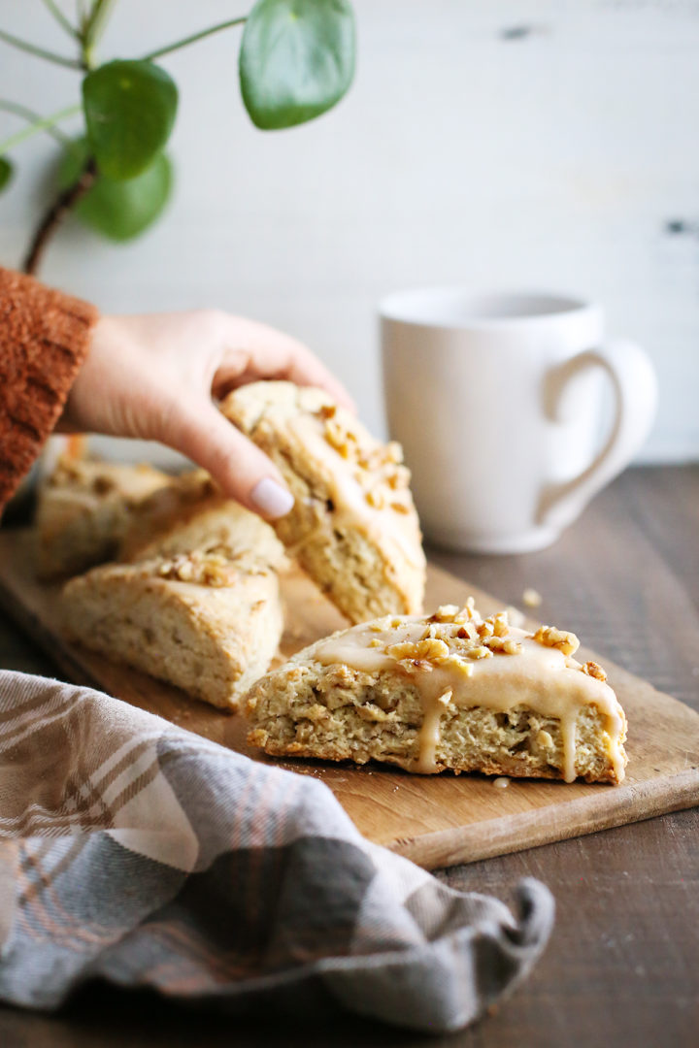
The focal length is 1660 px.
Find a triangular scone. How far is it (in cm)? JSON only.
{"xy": [445, 699], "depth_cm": 45.1}
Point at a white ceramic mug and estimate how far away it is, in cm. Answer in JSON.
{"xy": [509, 411], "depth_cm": 62.0}
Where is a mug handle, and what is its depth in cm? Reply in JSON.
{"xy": [621, 433], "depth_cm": 61.1}
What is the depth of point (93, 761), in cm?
44.6
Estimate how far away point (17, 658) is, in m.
0.567
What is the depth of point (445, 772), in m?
0.462
